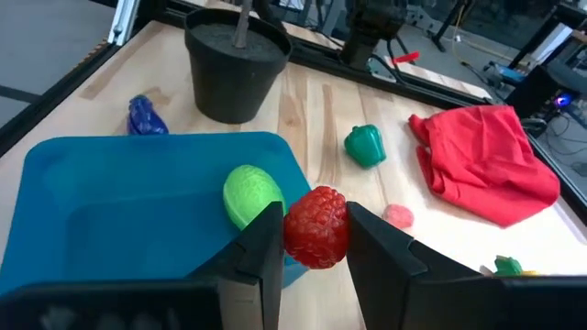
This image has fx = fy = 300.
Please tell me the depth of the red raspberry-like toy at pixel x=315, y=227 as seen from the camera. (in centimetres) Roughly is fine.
9 cm
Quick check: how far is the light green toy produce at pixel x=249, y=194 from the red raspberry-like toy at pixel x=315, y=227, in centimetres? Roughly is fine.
15 cm
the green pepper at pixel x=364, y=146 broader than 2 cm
yep
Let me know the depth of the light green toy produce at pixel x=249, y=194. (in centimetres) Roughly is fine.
24 cm
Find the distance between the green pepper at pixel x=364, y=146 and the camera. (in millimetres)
367 mm
